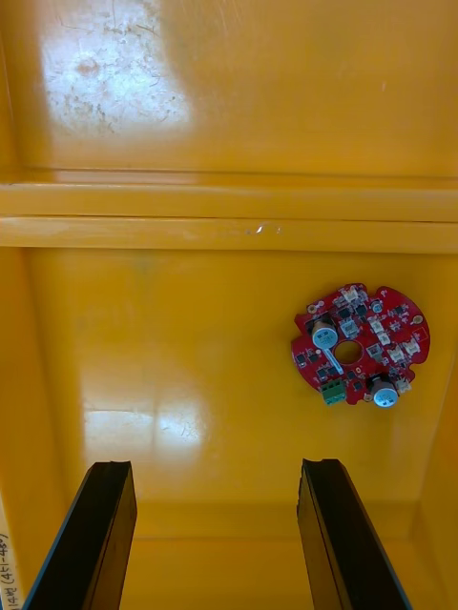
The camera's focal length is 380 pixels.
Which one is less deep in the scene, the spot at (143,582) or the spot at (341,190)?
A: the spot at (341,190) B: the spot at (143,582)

A

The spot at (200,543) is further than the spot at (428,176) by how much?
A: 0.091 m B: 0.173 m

A

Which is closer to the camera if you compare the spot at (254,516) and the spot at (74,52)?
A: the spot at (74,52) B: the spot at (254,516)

A

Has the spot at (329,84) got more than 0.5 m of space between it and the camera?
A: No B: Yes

A

